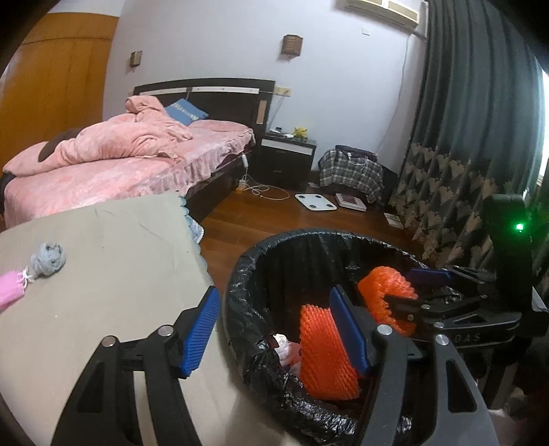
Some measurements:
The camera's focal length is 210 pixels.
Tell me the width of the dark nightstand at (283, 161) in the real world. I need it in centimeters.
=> 49.7 centimeters
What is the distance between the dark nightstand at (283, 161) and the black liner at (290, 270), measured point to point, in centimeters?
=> 163.0 centimeters
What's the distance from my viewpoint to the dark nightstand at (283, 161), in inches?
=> 70.8 inches
